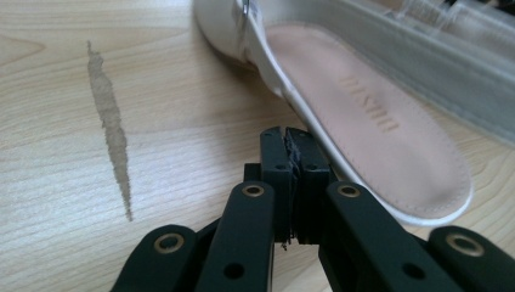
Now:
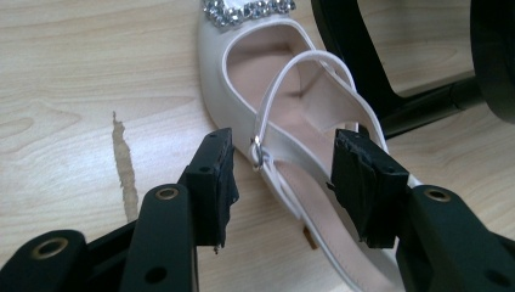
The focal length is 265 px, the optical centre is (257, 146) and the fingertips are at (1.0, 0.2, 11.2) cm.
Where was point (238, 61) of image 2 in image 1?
out of view
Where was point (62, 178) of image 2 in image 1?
[20, 118]
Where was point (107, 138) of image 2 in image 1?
[81, 70]
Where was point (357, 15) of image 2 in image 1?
out of view
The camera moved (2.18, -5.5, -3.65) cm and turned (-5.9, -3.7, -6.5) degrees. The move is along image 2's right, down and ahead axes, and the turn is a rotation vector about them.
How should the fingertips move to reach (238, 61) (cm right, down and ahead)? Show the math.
Same point in image 1: out of view, so can't triangulate
Depth by eye ≈ 18.8 cm
Right of the camera = (x − centre x) × depth / focal length = (238 − 257) × 18.8 / 265 = -1.3 cm
Down from the camera = (y − centre y) × depth / focal length = (61 − 146) × 18.8 / 265 = -6.0 cm
From the fingertips = (right, down, depth) − fingertips = (-1.3, -6.0, 18.8) − (1.0, 0.2, 11.2) = (-2.3, -6.2, 7.6) cm
Between the fingers? no
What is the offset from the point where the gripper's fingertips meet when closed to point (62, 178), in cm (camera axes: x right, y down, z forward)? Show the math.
Same point in image 1: (20, 118)
Lens distortion: small
Corrected for the turn = (20, 118) rotated by (5.9, 3.7, 6.5) degrees = (51, 67)
Parallax in y = 67 − 178 = -111 px
Pixels from centre = 67 − 146 = -79 px
Depth = (focal length × move down − pixels from centre × move ahead) / parallax = (265 × (-5.5) − (-79) × (-3.65)) / (-111) = (-1457.5 − 288.35) / (-111) = -1745.85 / (-111) = 15.7 cm
Right of the camera ≈ -11.7 cm
Down from the camera ≈ 1.9 cm
From the fingertips = (right, down, depth) − fingertips = (-11.7, 1.9, 15.7) − (1.0, 0.2, 11.2) = (-12.7, 1.7, 4.5) cm
Between the fingers? no
